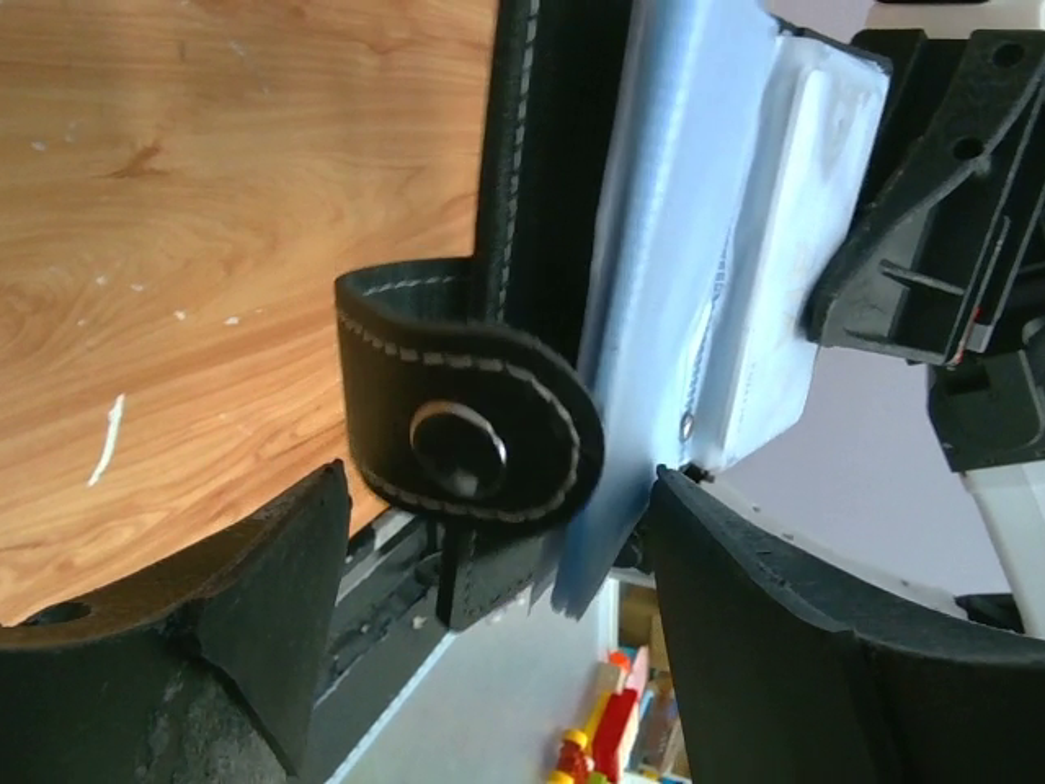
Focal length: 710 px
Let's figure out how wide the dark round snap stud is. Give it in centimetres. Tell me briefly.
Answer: The dark round snap stud: about 1.3 centimetres.
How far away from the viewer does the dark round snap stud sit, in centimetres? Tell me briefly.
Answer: Around 8.2 centimetres.
